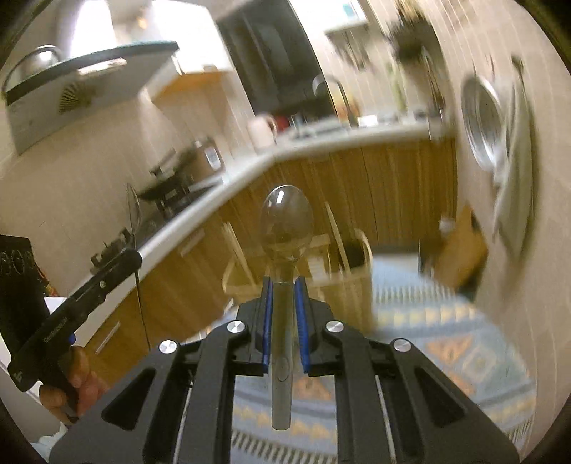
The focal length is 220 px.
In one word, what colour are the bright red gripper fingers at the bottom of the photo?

Black

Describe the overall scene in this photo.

This is a tilted view of a kitchen, with a long pale counter above wooden cabinets and a stove on the left. A light wooden box-like object with upright handles sits on a striped floor covering, and cloth hangs on the wall at the right. A spoon-shaped utensil and black gripper parts are in the foreground, and a faint repeated watermark covers the picture.

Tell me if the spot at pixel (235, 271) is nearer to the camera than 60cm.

Yep.

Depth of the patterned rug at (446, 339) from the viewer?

23.7cm.

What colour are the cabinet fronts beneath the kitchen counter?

The cabinet fronts are brown.

